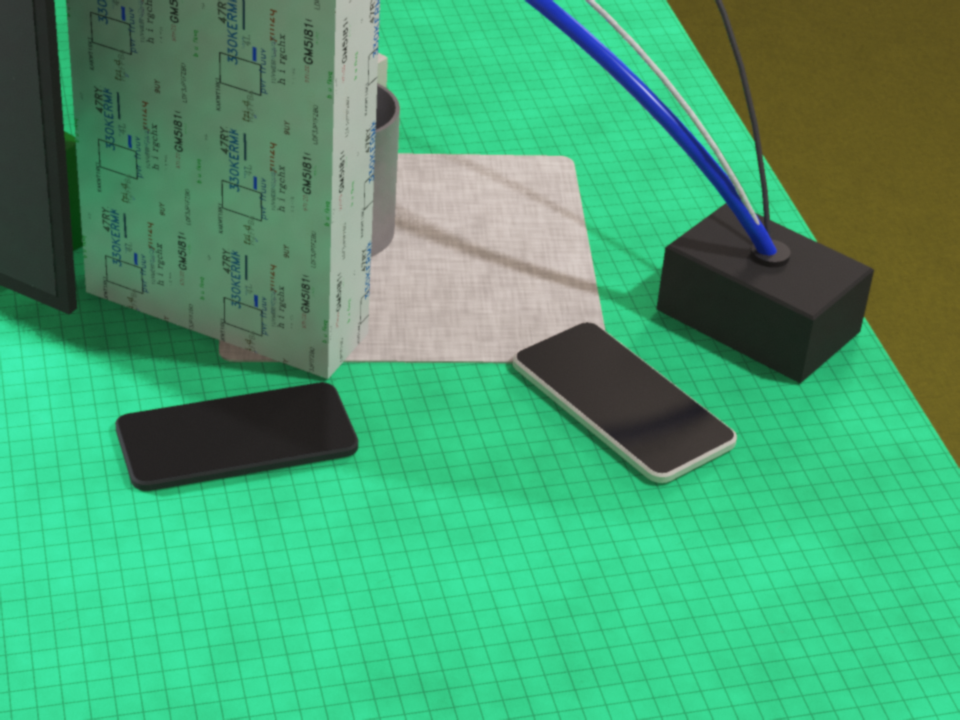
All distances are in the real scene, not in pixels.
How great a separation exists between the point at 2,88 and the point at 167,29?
0.419 ft

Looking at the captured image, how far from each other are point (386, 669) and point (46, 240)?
1.100 ft

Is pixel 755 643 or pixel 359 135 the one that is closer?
pixel 755 643

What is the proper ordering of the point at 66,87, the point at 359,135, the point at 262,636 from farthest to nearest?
the point at 66,87 > the point at 359,135 > the point at 262,636

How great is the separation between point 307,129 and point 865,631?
461 mm

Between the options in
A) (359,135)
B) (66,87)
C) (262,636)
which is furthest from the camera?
(66,87)

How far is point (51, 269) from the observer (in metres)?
1.287

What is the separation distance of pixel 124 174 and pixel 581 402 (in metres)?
0.342

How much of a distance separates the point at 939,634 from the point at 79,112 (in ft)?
2.120

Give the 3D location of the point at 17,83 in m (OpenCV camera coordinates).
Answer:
(-0.269, -0.161, 1.212)

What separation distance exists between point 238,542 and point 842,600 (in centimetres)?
37.4

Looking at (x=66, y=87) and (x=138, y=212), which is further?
(x=66, y=87)

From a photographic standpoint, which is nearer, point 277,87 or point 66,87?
point 277,87

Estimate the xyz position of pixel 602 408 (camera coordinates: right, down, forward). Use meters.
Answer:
(0.082, 0.032, 1.395)

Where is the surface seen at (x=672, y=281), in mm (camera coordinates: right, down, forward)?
(136, -56, 1476)

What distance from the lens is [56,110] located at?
1212 millimetres

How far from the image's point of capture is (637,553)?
130.2cm

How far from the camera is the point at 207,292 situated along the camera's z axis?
4.655 feet

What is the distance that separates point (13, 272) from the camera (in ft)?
4.289

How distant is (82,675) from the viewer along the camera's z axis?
1.194 meters

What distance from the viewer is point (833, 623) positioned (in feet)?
4.148

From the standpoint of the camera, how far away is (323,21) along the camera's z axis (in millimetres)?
1246

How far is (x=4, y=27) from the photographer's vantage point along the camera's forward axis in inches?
46.95
